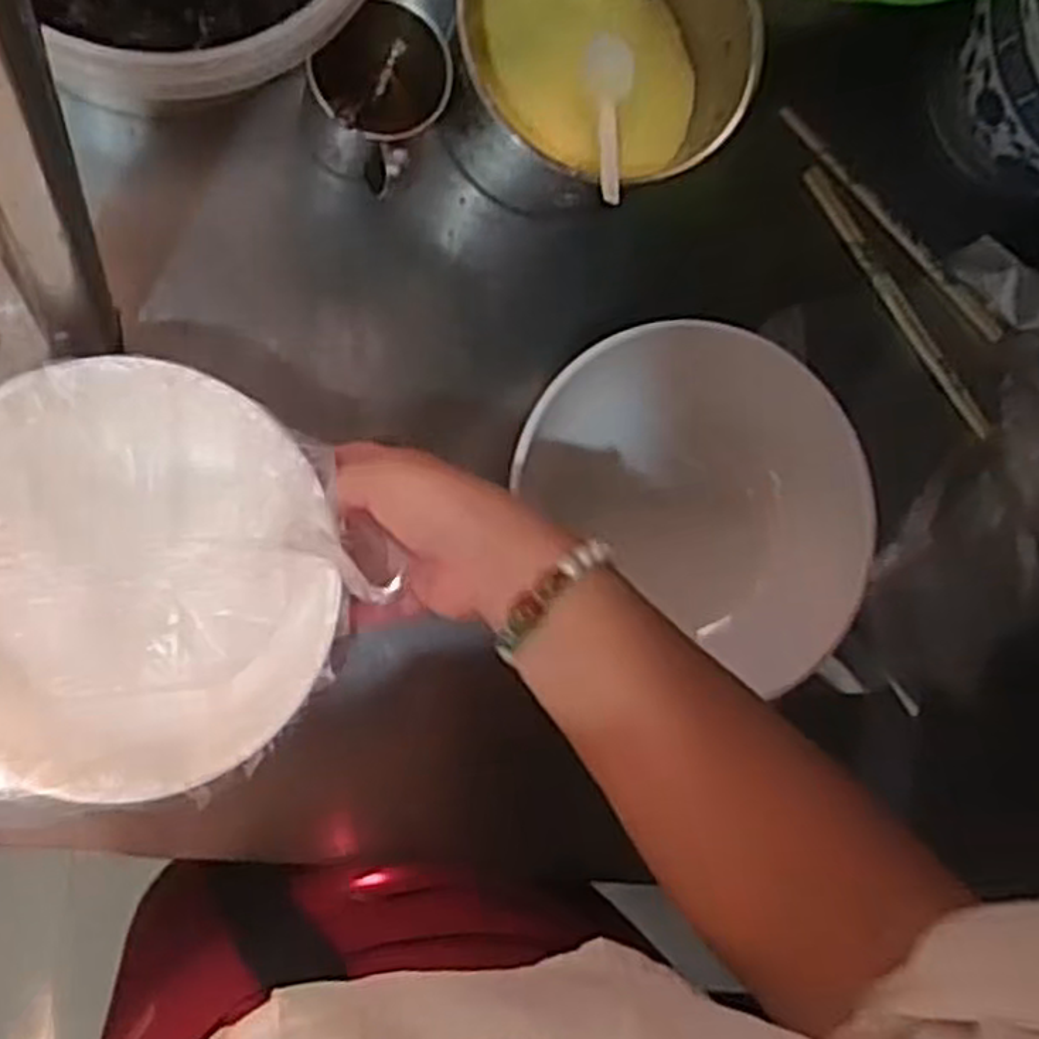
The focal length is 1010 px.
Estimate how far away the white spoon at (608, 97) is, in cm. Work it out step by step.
Edges: (610, 33), (610, 206)
True span across the view ≈ 8.7 cm
Span in the image = 206 − 33 = 173 px
Distance = focal length × true span / span in the image = 1010 × 8.7 / 173 = 50.8 cm
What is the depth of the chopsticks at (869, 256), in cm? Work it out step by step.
Edges: (779, 116), (984, 405)
True span across the view ≈ 21.2 cm
Span in the image = √((984 − 779)² + (405 − 116)²) = 354 px
Distance = focal length × true span / span in the image = 1010 × 21.2 / 354 = 60.5 cm
